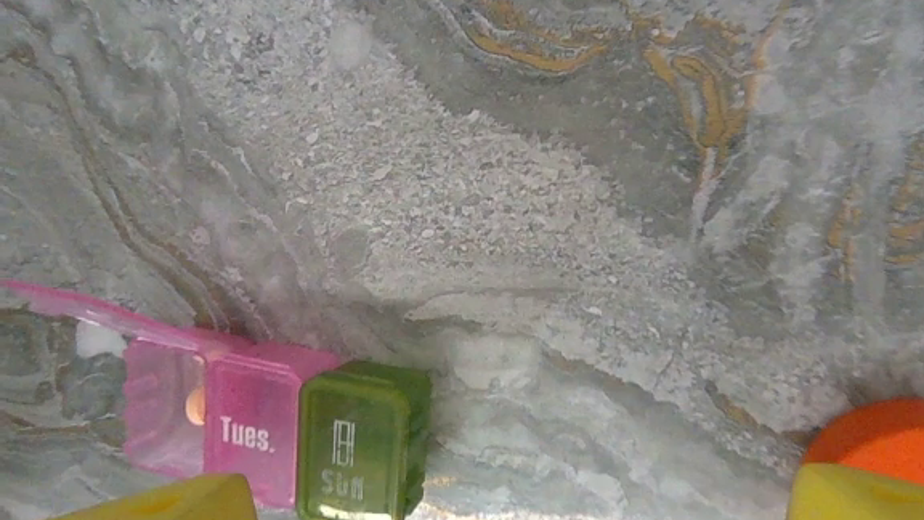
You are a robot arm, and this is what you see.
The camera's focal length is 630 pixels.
To grab the small pale pill at (193, 402) from the side while staying clear of the cap at (921, 442), approach from its right or left side, camera's view? -> Left
After a quarter turn counterclockwise, is the cap at (921, 442) above or below the small pale pill at (193, 402)? -> Above
